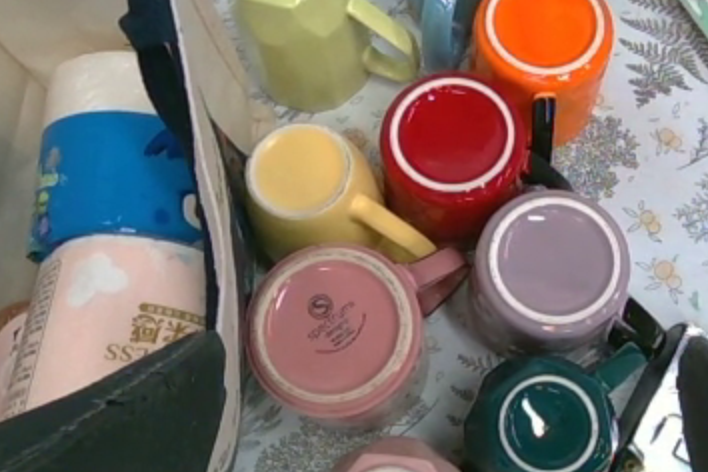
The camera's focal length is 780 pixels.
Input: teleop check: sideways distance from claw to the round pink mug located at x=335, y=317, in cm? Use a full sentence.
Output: The lateral offset of the round pink mug located at x=335, y=317 from the gripper fingertips is 5.7 cm left.
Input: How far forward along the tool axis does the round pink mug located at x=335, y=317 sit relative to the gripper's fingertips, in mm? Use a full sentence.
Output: Moving straight along its axis, the tool tip reaches the level of the round pink mug located at x=335, y=317 after 138 mm.
